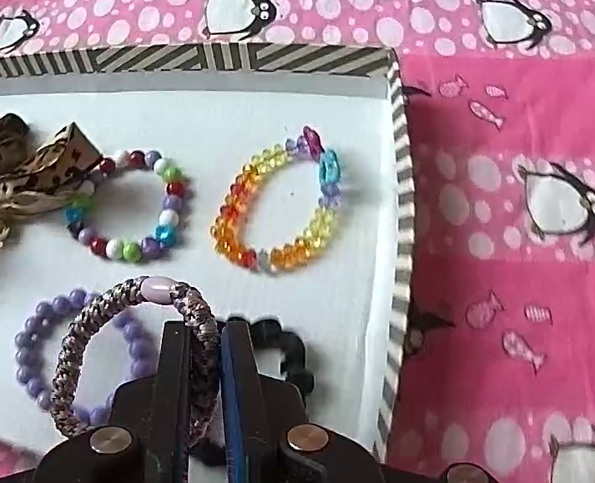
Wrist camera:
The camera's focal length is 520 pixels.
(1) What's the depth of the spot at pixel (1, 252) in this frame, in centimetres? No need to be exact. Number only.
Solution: 24
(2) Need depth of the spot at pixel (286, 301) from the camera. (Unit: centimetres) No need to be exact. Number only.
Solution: 23
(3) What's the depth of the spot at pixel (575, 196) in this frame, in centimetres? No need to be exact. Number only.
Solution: 25
